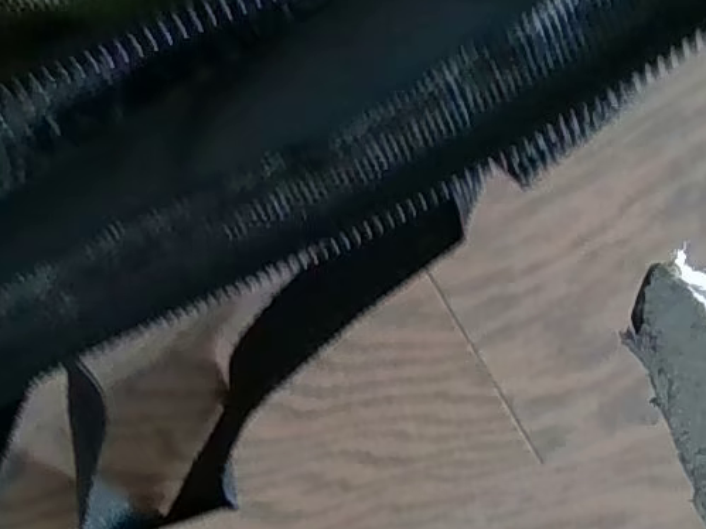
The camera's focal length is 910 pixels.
the surface at x=125, y=362 depth (from camera) - 30.4 centimeters
the surface at x=299, y=507 depth from viewpoint - 36.0 centimeters
the surface at x=538, y=471 z distance from camera - 37.8 centimeters
